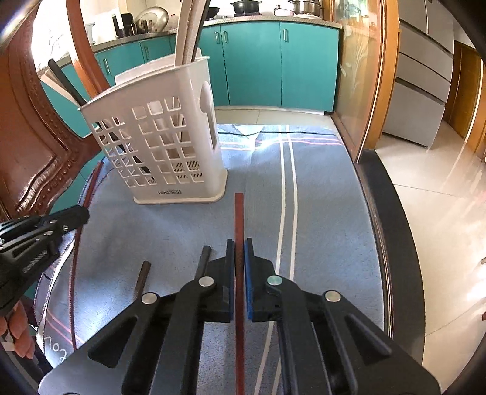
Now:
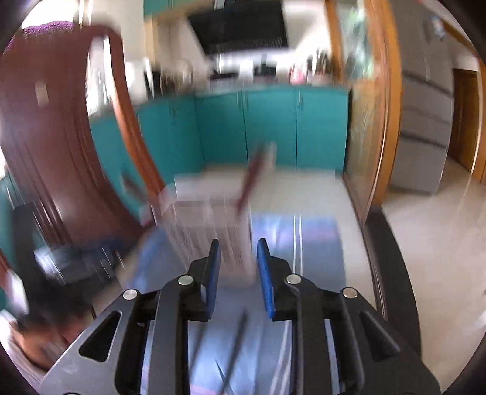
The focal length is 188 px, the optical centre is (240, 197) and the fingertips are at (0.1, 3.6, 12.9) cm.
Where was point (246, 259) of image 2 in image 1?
[206, 161]
